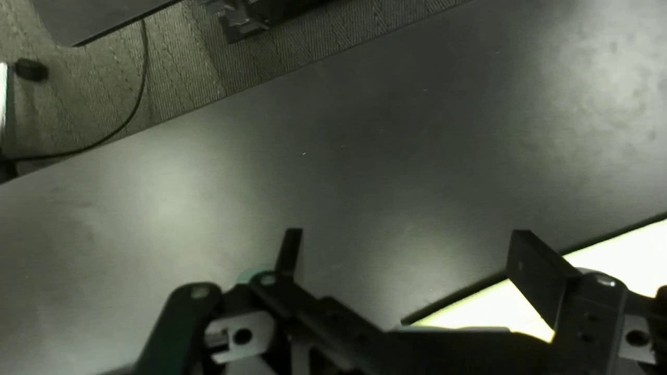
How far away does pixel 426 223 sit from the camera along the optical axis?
0.462 metres

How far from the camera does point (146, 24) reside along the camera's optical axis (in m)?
1.203

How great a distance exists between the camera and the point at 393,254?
0.478m

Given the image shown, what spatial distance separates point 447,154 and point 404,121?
0.206 feet

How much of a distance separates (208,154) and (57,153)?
4.054 ft

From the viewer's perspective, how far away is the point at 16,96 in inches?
51.32

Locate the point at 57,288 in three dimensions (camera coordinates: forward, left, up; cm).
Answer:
(53.6, 38.9, -13.9)

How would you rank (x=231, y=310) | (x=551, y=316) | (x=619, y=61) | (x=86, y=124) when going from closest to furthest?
(x=231, y=310) → (x=551, y=316) → (x=619, y=61) → (x=86, y=124)

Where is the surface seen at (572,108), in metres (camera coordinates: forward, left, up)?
(0.406, -0.252, 0.086)

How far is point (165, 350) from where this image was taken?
86 millimetres

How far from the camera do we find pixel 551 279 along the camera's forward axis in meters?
0.129

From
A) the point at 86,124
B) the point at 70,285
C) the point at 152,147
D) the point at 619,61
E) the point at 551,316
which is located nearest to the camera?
the point at 551,316

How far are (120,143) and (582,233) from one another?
55.9 centimetres

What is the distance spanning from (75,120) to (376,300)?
131.2 centimetres

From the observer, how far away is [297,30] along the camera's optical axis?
1172 millimetres

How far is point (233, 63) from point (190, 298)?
1232 millimetres

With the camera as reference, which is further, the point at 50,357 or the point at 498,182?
the point at 50,357

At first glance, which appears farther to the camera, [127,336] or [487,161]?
[127,336]

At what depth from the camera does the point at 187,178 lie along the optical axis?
1.533 feet

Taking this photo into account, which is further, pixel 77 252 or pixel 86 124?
pixel 86 124

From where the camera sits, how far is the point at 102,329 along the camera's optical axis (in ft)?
1.813

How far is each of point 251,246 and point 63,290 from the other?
28.6cm

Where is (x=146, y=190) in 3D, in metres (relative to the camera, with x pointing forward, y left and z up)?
(0.477, 0.235, -0.001)
